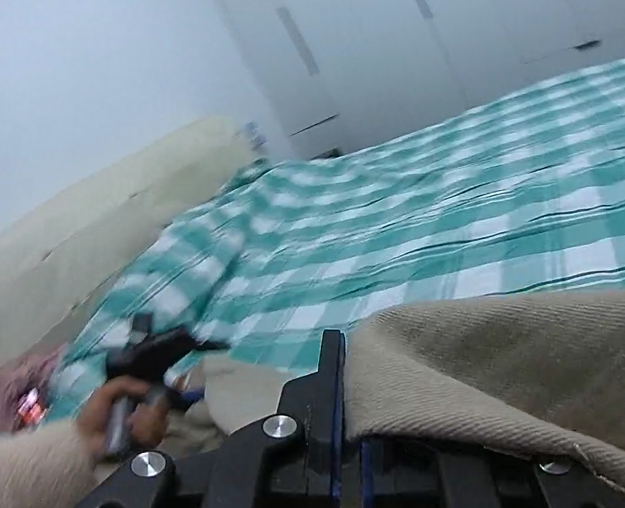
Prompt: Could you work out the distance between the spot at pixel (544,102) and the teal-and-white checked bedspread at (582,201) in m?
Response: Roughly 0.8 meters.

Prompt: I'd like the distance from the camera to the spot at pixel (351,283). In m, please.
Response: Roughly 0.9 meters.

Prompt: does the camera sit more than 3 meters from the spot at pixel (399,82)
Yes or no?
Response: No.

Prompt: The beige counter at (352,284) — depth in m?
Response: I don't see a beige counter.

